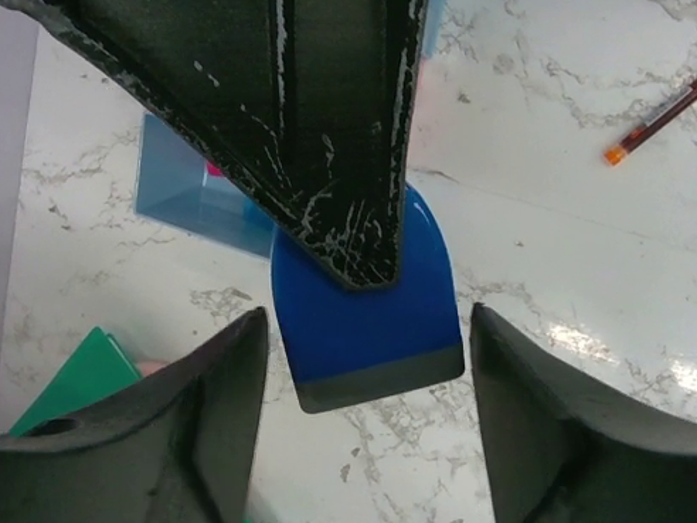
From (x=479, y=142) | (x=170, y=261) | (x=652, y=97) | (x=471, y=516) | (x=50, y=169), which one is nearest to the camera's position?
(x=652, y=97)

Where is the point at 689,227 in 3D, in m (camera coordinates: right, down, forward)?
(0.202, -0.020, 0.318)

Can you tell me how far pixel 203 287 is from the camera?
47.3cm

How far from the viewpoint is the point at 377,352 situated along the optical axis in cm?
12.9

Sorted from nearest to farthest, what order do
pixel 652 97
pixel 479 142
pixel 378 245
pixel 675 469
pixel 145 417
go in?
pixel 675 469 < pixel 145 417 < pixel 378 245 < pixel 652 97 < pixel 479 142

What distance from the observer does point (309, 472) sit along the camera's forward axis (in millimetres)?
453

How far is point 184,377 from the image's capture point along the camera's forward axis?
98 mm

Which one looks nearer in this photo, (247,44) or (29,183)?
(247,44)

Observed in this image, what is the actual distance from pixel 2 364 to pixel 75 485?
642 millimetres

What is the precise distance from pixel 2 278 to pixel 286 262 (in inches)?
21.81

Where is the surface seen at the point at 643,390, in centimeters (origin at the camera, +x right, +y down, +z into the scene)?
(18.6, 8.1, 34.1)

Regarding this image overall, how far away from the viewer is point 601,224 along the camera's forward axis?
338mm

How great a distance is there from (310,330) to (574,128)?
27.4cm

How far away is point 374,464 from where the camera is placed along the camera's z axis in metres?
0.427

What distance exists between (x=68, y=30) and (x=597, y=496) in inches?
3.80

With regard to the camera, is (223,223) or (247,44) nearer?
(247,44)

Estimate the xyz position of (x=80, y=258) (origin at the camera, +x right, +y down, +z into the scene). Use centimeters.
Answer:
(-25.0, -0.3, 52.8)

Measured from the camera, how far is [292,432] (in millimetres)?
455

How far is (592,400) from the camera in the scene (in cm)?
8.4

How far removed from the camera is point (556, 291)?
0.355 m

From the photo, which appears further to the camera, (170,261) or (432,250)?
(170,261)

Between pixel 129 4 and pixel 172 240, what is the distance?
1.337 ft

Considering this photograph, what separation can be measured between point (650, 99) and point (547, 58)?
0.066 meters
